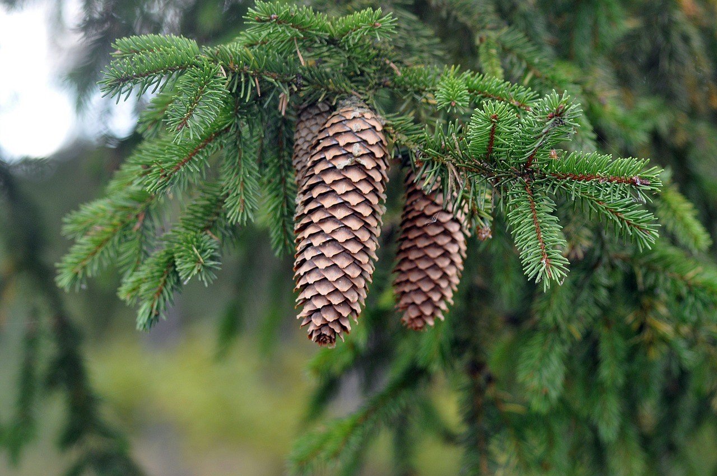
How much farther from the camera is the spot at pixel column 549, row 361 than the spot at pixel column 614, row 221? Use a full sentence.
Depth-wise, the spot at pixel column 549, row 361 exceeds the spot at pixel column 614, row 221 by 150 mm.
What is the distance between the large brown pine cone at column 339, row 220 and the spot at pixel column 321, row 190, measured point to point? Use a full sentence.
The actual distance between the large brown pine cone at column 339, row 220 and the spot at pixel column 321, row 190 is close to 18 mm.
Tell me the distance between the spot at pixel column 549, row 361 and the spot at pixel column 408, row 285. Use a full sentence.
The real-world distance between the spot at pixel column 549, row 361 and the spot at pixel column 408, row 285 is approximately 145 mm.
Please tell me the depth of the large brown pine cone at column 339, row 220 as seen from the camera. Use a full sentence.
The image puts the large brown pine cone at column 339, row 220 at a depth of 325 mm.
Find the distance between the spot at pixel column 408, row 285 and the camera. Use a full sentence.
The spot at pixel column 408, row 285 sits 370 mm from the camera.
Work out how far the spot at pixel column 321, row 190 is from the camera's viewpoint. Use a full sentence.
The distance from the camera to the spot at pixel column 321, row 190 is 325 mm.
